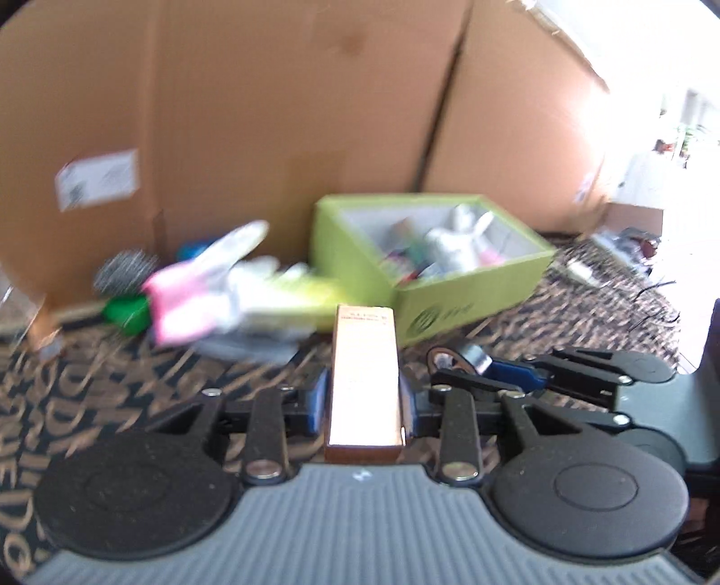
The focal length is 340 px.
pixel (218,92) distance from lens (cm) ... 24.4
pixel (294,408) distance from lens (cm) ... 9.5
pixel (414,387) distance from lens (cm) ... 11.3
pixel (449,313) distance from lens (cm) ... 34.4
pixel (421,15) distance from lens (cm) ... 28.4
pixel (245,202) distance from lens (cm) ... 33.1
